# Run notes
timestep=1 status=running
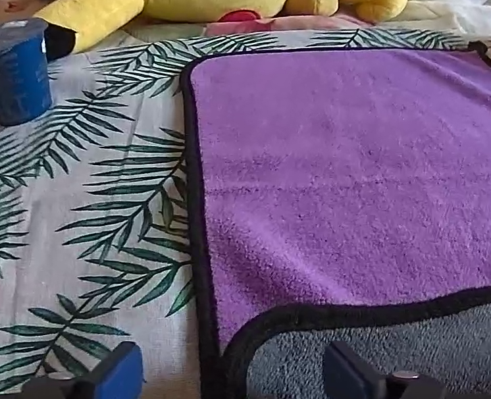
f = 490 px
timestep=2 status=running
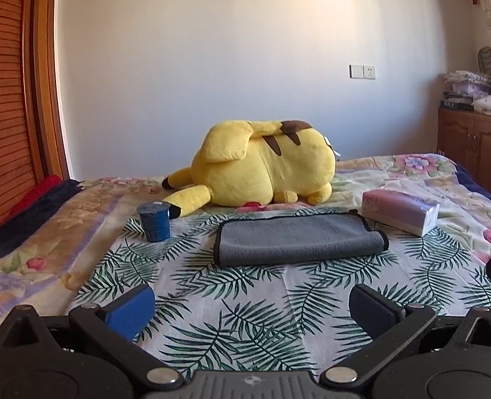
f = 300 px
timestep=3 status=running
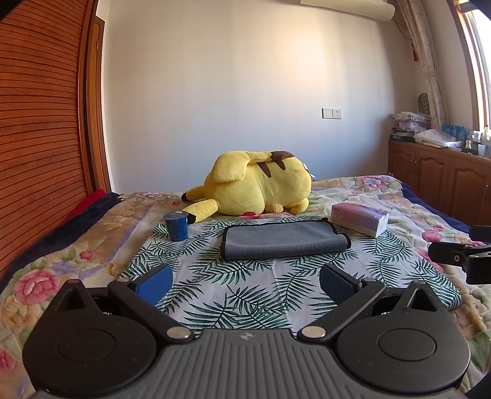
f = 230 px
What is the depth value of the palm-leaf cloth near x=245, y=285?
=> roughly 0.399 metres
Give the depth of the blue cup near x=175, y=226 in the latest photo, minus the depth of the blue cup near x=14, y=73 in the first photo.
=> 0.251 metres
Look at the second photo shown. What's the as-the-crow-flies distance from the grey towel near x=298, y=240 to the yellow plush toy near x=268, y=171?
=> roughly 0.293 metres
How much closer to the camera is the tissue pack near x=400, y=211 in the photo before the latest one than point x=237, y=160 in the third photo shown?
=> 0.207 metres
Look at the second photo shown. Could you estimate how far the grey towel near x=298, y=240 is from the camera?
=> roughly 0.527 metres
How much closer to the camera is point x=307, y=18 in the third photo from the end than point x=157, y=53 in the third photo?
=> 0.901 metres
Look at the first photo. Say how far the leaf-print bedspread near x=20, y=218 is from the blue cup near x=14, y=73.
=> roughly 0.121 metres
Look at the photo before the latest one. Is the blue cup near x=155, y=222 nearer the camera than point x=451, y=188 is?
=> yes
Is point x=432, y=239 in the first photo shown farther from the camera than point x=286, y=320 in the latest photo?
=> no
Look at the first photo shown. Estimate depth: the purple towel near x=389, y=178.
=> roughly 0.275 metres
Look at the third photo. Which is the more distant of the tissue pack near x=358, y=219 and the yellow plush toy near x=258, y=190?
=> the yellow plush toy
